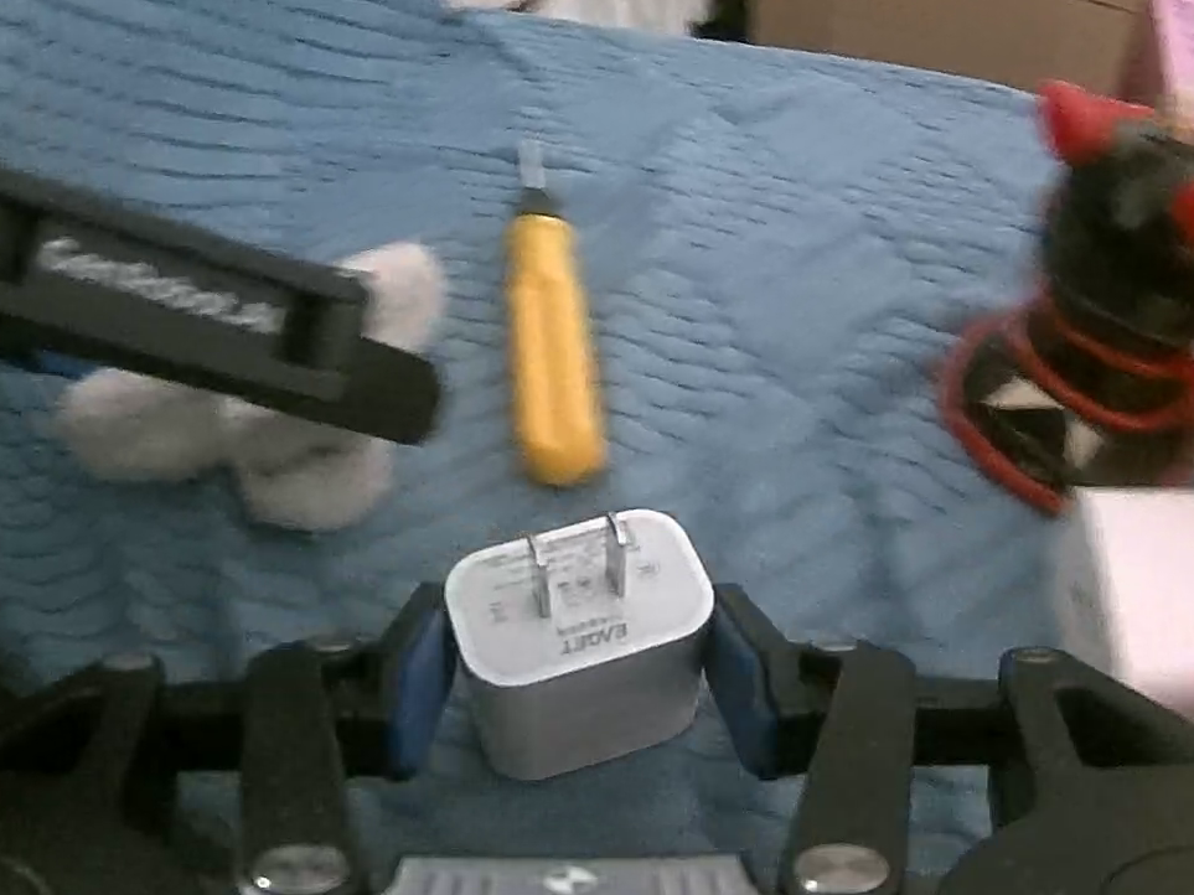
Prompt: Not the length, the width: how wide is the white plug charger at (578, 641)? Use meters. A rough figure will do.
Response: About 0.03 m

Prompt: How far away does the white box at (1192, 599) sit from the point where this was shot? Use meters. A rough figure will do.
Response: About 0.15 m

